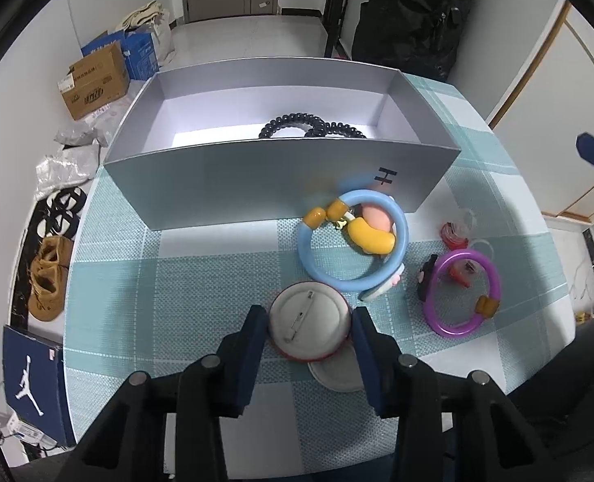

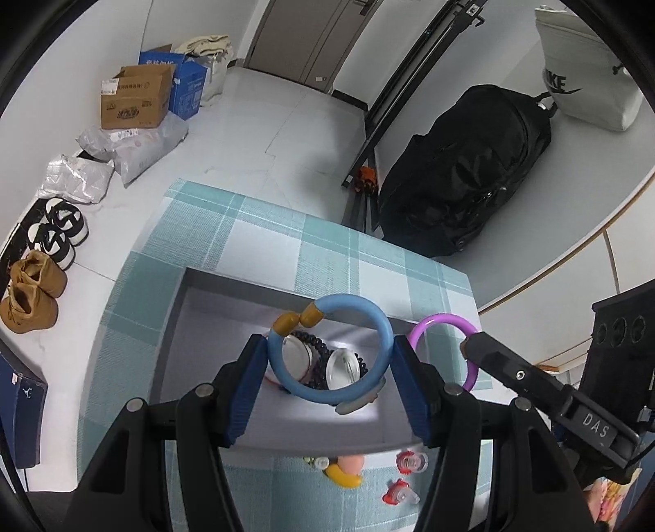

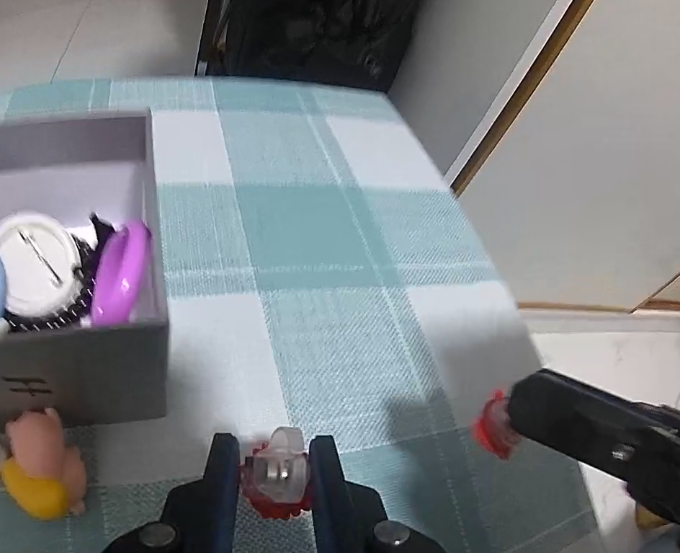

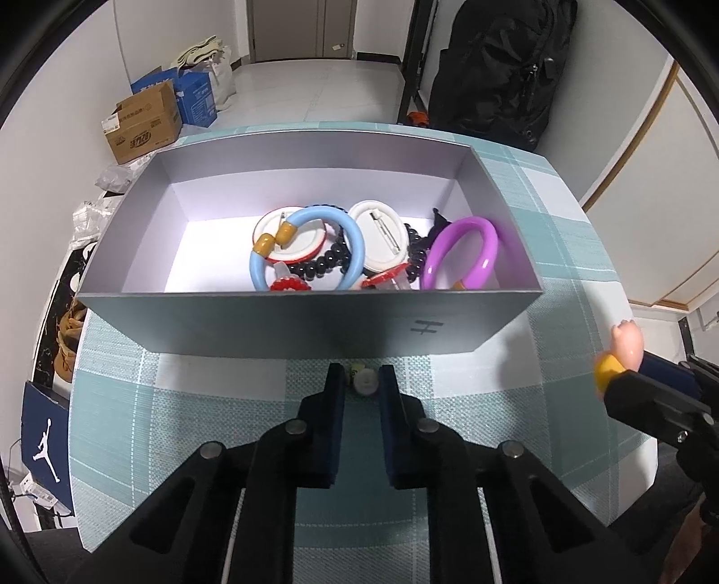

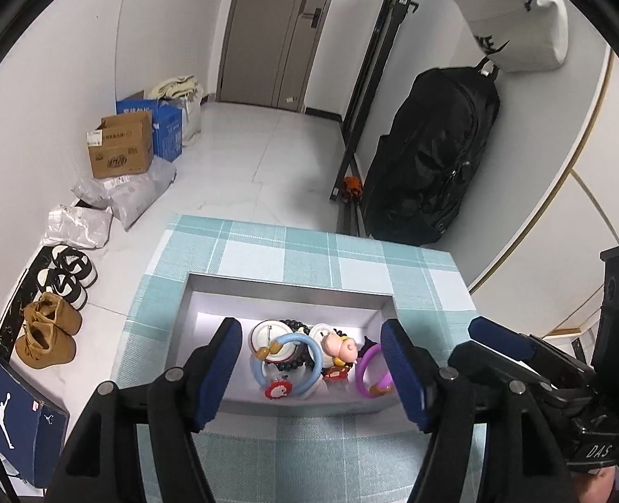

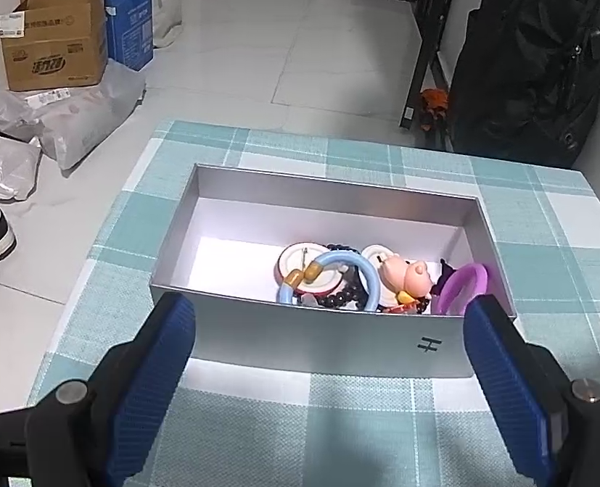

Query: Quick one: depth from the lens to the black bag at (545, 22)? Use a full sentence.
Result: Seen from the camera, the black bag at (545, 22) lies at a depth of 418 mm.
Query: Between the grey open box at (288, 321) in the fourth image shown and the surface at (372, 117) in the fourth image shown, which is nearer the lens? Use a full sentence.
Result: Between the surface at (372, 117) in the fourth image shown and the grey open box at (288, 321) in the fourth image shown, the one closer to the camera is the grey open box at (288, 321) in the fourth image shown.
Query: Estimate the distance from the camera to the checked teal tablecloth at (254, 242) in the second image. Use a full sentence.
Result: The picture puts the checked teal tablecloth at (254, 242) in the second image at a depth of 239 mm.
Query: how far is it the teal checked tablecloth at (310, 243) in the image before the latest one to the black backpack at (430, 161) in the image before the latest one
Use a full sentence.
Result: The vector from the teal checked tablecloth at (310, 243) in the image before the latest one to the black backpack at (430, 161) in the image before the latest one has a length of 284 mm.
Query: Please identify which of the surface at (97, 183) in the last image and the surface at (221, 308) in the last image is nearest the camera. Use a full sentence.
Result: Of the surface at (97, 183) in the last image and the surface at (221, 308) in the last image, the one in front from the camera's view is the surface at (221, 308) in the last image.
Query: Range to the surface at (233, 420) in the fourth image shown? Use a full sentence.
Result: The depth of the surface at (233, 420) in the fourth image shown is 111 mm.
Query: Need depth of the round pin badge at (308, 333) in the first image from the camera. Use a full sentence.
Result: The camera is separated from the round pin badge at (308, 333) in the first image by 114 mm.
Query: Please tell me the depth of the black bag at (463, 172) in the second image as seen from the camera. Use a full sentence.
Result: The camera is separated from the black bag at (463, 172) in the second image by 363 mm.
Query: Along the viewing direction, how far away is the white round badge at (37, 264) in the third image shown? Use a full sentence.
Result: From the lens, the white round badge at (37, 264) in the third image shown is about 143 mm away.
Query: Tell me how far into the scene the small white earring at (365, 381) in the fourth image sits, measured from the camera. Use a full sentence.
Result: In camera coordinates, the small white earring at (365, 381) in the fourth image has a depth of 119 mm.
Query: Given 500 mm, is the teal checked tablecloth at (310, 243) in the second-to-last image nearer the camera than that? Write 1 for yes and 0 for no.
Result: 1
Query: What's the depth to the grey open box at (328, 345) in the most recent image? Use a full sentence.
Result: The depth of the grey open box at (328, 345) in the most recent image is 222 mm.
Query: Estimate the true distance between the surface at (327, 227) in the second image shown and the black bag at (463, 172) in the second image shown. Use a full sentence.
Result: Taking depth into account, the surface at (327, 227) in the second image shown and the black bag at (463, 172) in the second image shown are 275 mm apart.
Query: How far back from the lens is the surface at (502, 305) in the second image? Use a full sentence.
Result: From the lens, the surface at (502, 305) in the second image is about 415 mm away.
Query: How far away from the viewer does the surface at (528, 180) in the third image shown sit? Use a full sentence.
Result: The surface at (528, 180) in the third image shown appears at a camera distance of 454 mm.
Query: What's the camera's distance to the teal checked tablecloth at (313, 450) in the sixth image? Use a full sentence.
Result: Seen from the camera, the teal checked tablecloth at (313, 450) in the sixth image lies at a depth of 213 mm.
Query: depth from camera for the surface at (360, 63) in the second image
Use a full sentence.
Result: The picture puts the surface at (360, 63) in the second image at a depth of 1562 mm.
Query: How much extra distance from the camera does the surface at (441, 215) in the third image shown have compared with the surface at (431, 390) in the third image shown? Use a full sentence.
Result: From the viewpoint, the surface at (441, 215) in the third image shown is farther than the surface at (431, 390) in the third image shown by approximately 81 mm.
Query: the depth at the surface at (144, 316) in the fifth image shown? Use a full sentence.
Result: The camera sees the surface at (144, 316) in the fifth image shown at a depth of 206 mm.
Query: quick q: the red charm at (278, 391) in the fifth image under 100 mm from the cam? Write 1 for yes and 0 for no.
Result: 0
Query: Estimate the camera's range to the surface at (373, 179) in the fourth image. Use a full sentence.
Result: Relative to the camera, the surface at (373, 179) in the fourth image sits at a depth of 147 mm.
